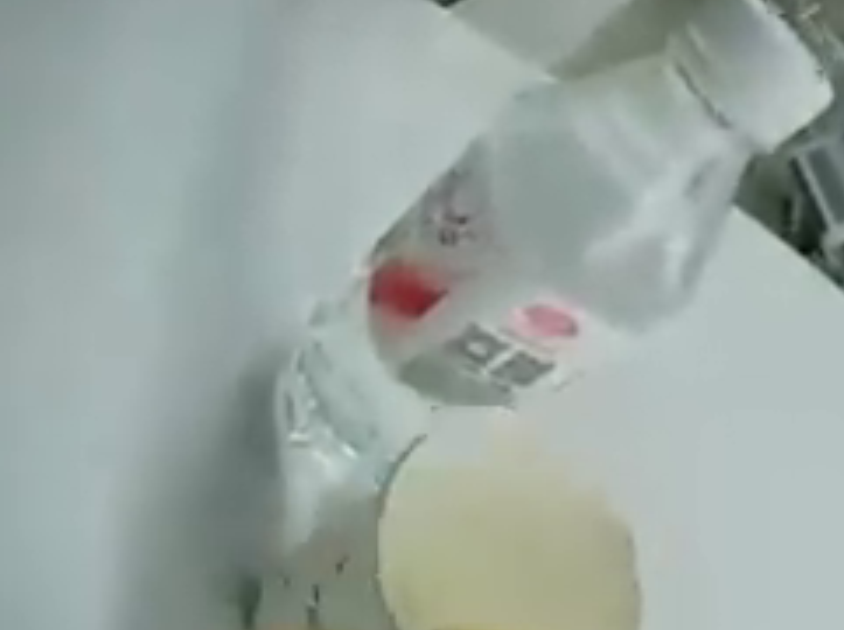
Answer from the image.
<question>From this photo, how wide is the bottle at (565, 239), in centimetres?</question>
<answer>5.7</answer>
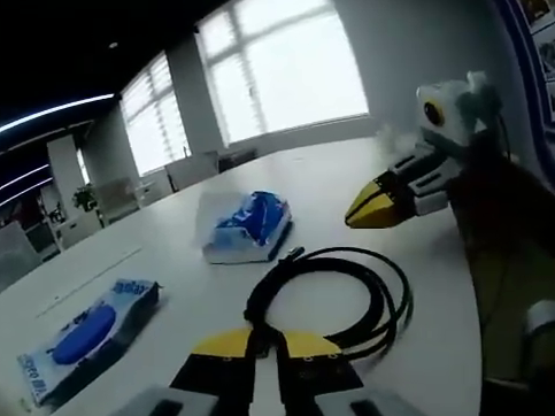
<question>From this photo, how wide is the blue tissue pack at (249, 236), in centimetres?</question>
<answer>8.2</answer>
